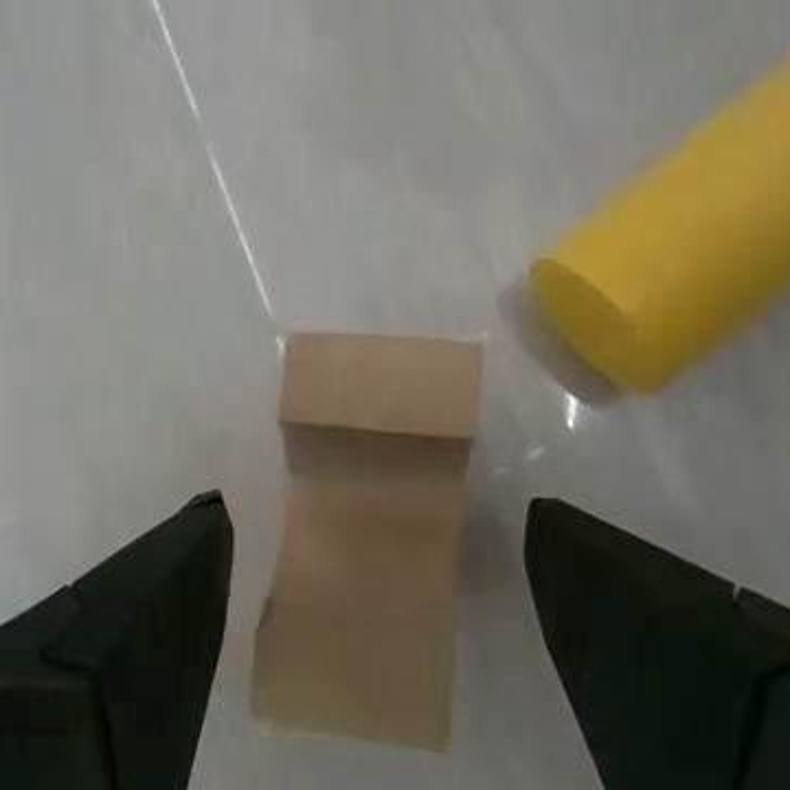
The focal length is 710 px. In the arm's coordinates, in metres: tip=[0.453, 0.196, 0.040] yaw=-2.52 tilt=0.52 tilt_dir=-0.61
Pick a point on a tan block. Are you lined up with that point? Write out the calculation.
Tan block: pixel (374, 494)
Where the gripper would land: (386, 524)
Gap right in the image ≈ -0.002 m
Gap up in the image ≈ 0.005 m
Image right, in the arm's axes = (cos(yaw), sin(yaw)) = (cos(-2.52), sin(-2.52)) = (-0.813, -0.582)
Image up, in the arm's axes = (-sin(yaw), cos(yaw)) = (0.582, -0.813)
Move = gap right × image right + gap up × image up = -0.002 × (-0.813, -0.582) + 0.005 × (0.582, -0.813) = (0.005, -0.003) m
Goal = tip + move = (0.453, 0.196) + (0.005, -0.003) = (0.458, 0.193) m
Distance to move = √(0.005² + (-0.003)²) = 0.006 m
Lined up (within 0.02 m)? 0.006 < 0.02, so yes
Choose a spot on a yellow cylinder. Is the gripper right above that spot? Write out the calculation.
Yellow cylinder: pixel (751, 198)
Where the gripper would land: (386, 524)
Gap right in the image ≈ 0.055 m
Gap up in the image ≈ 0.047 m
Image right, in the arm's axes = (cos(yaw), sin(yaw)) = (cos(-2.52), sin(-2.52)) = (-0.813, -0.582)
Image up, in the arm's axes = (-sin(yaw), cos(yaw)) = (0.582, -0.813)
Move = gap right × image right + gap up × image up = 0.055 × (-0.813, -0.582) + 0.047 × (0.582, -0.813) = (-0.017, -0.070) m
Goal = tip + move = (0.453, 0.196) + (-0.017, -0.070) = (0.436, 0.126) m
Distance to move = √((-0.017)² + (-0.070)²) = 0.072 m
Lined up (within 0.02 m)? 0.072 ≥ 0.02, so no
